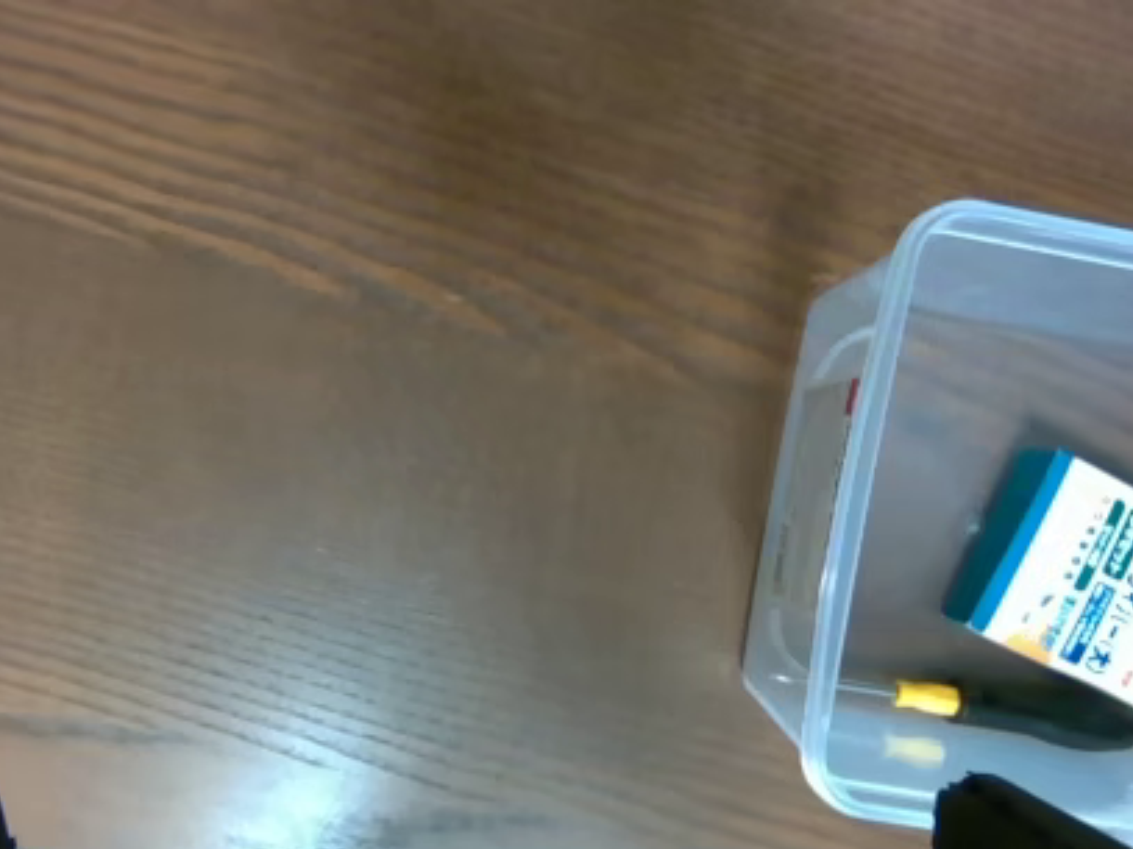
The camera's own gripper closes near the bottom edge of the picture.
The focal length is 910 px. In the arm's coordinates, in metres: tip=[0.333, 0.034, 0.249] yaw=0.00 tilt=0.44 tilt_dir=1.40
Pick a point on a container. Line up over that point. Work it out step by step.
Container: pixel (1042, 332)
Going straight down, the gripper lands at: (444, 570)
Error right in the picture ≈ 0.242 m
Error up in the picture ≈ 0.099 m
Picture right, in the arm's axes = (cos(yaw), sin(yaw)) = (cos(0.00), sin(0.00)) = (1.000, 0.000)
Picture up, in the arm's axes = (-sin(yaw), cos(yaw)) = (0.000, 1.000)
Move = error right × picture right + error up × picture up = 0.242 × (1.000, 0.000) + 0.099 × (0.000, 1.000) = (0.242, 0.099) m
Goal = tip + move = (0.333, 0.034) + (0.242, 0.099) = (0.575, 0.133) m
Distance to move = √(0.242² + 0.099²) = 0.261 m
Already lined up (within 0.02 m)? 0.261 ≥ 0.02, so no
